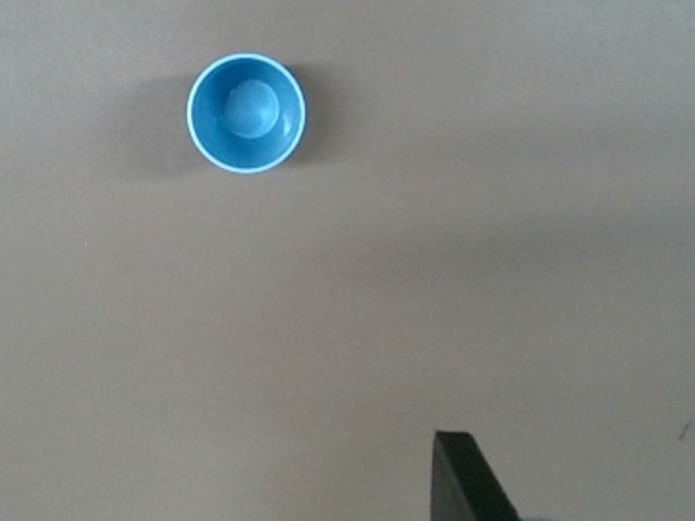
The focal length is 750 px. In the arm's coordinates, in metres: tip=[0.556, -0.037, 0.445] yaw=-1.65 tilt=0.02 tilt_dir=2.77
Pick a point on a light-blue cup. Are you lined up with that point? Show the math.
Light-blue cup: at (246, 103)
Spot straight below the gripper: (250, 212)
Gap right in the image ≈ -0.001 m
Gap up in the image ≈ 0.087 m
Image right, in the arm's axes = (cos(yaw), sin(yaw)) = (cos(-1.65), sin(-1.65)) = (-0.079, -0.997)
Image up, in the arm's axes = (-sin(yaw), cos(yaw)) = (0.997, -0.079)
Move = gap right × image right + gap up × image up = -0.001 × (-0.079, -0.997) + 0.087 × (0.997, -0.079) = (0.087, -0.006) m
Target = tip + move = (0.556, -0.037) + (0.087, -0.006) = (0.643, -0.043) m
Length of the move = √(0.087² + (-0.006)²) = 0.087 m
Lined up (within 0.02 m)? 0.087 ≥ 0.02, so no
